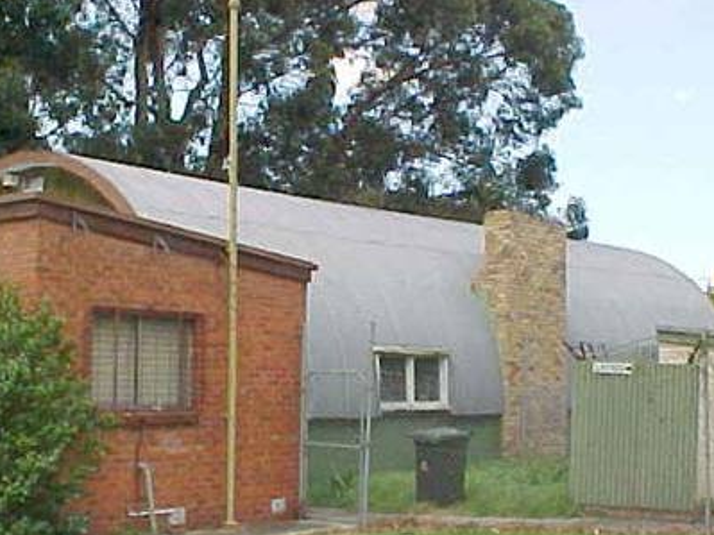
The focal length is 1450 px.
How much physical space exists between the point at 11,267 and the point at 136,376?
204 centimetres

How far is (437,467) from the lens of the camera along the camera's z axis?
18796 mm

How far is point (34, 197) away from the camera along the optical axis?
14664 mm

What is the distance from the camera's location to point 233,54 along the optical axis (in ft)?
57.2

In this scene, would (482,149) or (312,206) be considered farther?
(482,149)

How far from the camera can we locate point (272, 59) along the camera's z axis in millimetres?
39668

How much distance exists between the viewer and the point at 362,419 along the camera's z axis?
65.2 feet

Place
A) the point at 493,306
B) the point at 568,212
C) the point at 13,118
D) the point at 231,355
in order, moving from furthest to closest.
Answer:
1. the point at 568,212
2. the point at 13,118
3. the point at 493,306
4. the point at 231,355

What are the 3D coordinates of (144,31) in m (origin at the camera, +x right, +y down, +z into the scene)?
(-5.72, -6.34, 39.02)

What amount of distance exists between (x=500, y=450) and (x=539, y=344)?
2.16 meters

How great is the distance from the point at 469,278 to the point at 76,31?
12527 millimetres

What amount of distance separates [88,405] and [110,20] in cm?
2561

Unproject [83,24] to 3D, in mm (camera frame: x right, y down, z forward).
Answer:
(-6635, -5894, 35199)

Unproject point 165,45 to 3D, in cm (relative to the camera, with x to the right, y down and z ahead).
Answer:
(-520, -602, 3946)

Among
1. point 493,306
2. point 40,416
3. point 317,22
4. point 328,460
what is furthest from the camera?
point 317,22

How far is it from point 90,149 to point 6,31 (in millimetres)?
3751

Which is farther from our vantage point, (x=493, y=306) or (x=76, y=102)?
(x=76, y=102)

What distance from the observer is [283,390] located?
59.2 feet

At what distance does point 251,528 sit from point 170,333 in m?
2.49

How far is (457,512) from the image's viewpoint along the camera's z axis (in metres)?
18.3

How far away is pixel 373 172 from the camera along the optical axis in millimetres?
43798

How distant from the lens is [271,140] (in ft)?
134

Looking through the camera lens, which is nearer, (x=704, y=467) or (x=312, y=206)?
(x=704, y=467)
